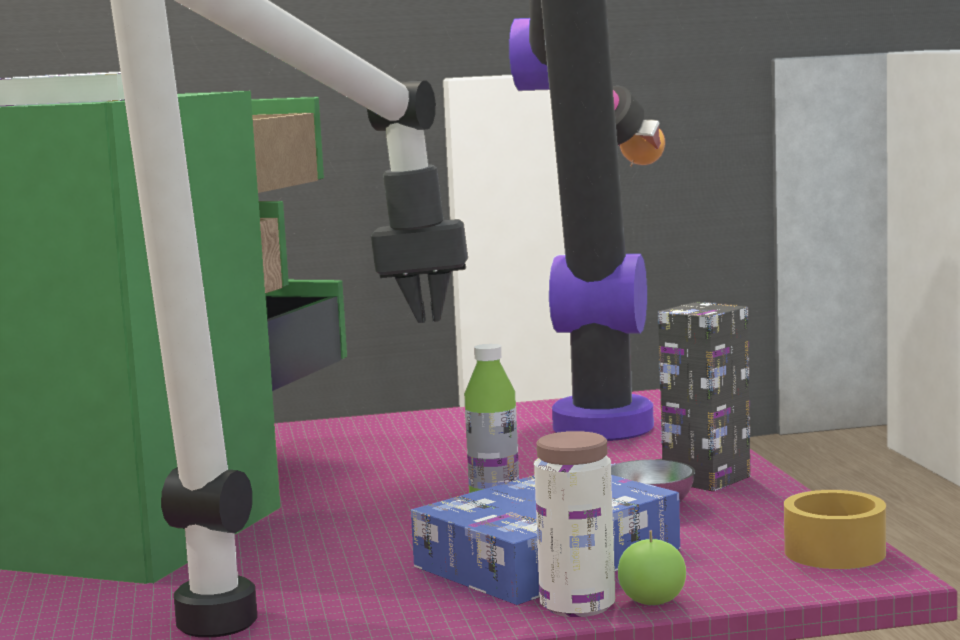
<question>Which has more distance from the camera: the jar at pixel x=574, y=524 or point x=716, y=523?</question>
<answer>point x=716, y=523</answer>
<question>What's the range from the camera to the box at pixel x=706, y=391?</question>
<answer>1.68 m</answer>
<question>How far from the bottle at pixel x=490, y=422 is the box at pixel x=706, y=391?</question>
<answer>0.24 m</answer>
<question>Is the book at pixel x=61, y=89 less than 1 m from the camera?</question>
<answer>no</answer>
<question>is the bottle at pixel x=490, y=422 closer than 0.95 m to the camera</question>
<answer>no</answer>
